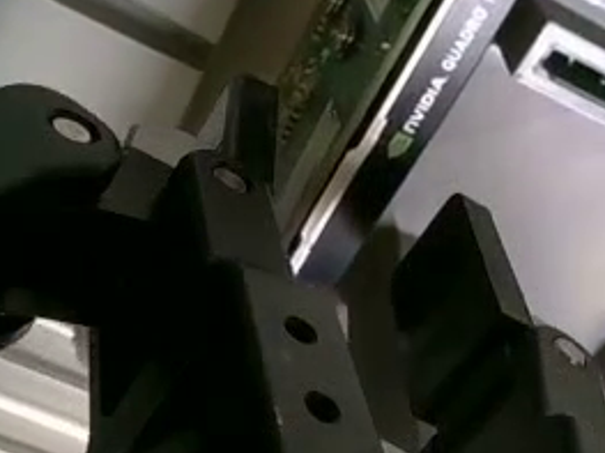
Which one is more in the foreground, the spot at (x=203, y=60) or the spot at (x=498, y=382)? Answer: The spot at (x=498, y=382)
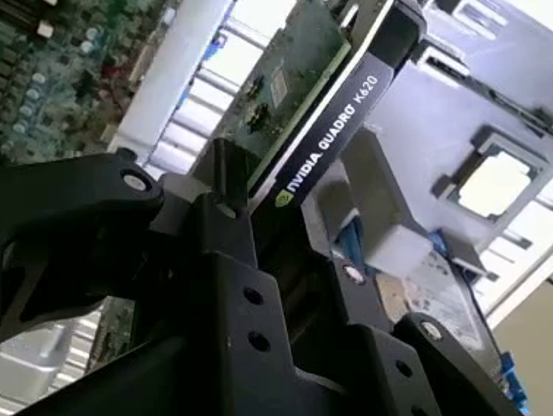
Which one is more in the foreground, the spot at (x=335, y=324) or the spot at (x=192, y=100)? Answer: The spot at (x=335, y=324)
